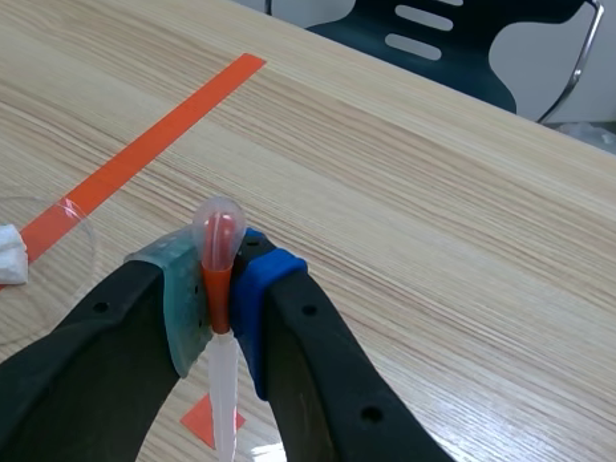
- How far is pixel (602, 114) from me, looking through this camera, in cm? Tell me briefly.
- The distance from the camera to pixel (602, 114) is 152.1 cm.
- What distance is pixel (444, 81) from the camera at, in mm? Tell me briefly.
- In camera coordinates, pixel (444, 81) has a depth of 926 mm.
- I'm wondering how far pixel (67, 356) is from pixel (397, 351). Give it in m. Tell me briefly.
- Straight-line distance, pixel (397, 351) to pixel (67, 356): 0.206 m.
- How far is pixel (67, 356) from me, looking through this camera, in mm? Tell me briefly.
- Pixel (67, 356) sits 72 mm from the camera.
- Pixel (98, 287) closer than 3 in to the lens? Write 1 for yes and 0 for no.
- 0
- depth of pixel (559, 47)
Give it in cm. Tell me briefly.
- Measured from the camera, pixel (559, 47) is 125.2 cm away.
